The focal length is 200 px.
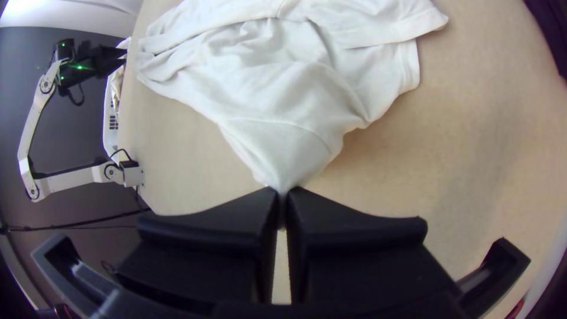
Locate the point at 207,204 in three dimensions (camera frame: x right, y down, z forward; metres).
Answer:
(-0.131, 0.118, 0.315)

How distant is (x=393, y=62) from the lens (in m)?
0.167

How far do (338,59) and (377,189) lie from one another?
0.448 ft

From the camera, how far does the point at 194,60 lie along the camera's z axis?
251mm

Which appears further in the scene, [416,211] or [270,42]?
[270,42]

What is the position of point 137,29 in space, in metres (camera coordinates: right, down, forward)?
(-0.528, -0.382, 0.516)

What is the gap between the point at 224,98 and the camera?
0.220 metres

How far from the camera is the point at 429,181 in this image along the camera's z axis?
15.8cm

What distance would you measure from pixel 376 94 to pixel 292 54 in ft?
0.301

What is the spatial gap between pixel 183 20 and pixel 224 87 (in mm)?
220

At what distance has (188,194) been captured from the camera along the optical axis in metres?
0.342

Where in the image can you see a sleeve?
[289,148]

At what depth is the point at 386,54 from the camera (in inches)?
6.63

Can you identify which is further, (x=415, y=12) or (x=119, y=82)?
(x=119, y=82)

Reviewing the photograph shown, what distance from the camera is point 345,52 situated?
0.184m

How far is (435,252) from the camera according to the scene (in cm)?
14.8

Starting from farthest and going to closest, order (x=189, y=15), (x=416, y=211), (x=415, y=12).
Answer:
(x=189, y=15) → (x=416, y=211) → (x=415, y=12)

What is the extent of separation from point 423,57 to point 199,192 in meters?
0.375
